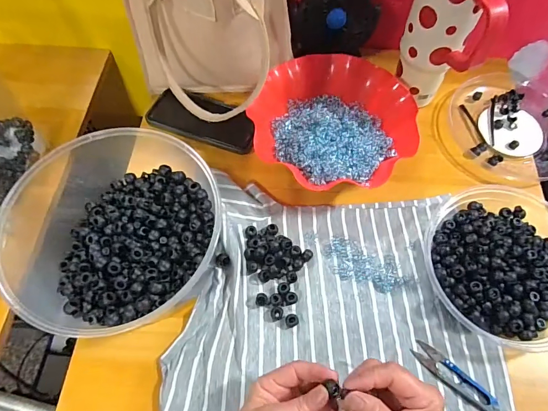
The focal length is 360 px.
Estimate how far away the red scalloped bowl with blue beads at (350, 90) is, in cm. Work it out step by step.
Opposite edges: (247, 111), (417, 111)
Actual size ≈ 24.2 cm
Size in the image = 417 - 247 = 170 px
Distance = focal length × actual size / size in the image = 360 × 24.2 / 170 = 51.2 cm
